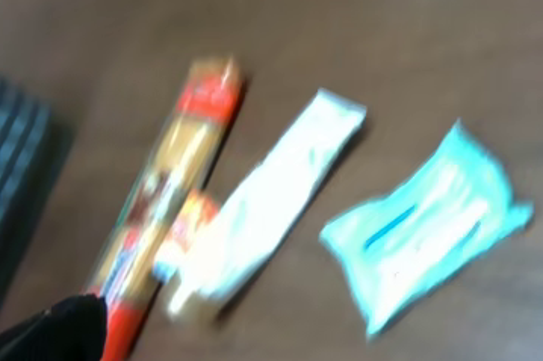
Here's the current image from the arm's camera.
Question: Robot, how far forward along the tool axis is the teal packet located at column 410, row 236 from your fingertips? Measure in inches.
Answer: Approx. 7.6 in.

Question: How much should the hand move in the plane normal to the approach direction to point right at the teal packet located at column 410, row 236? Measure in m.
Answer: 0.046 m to the right, 0.116 m down.

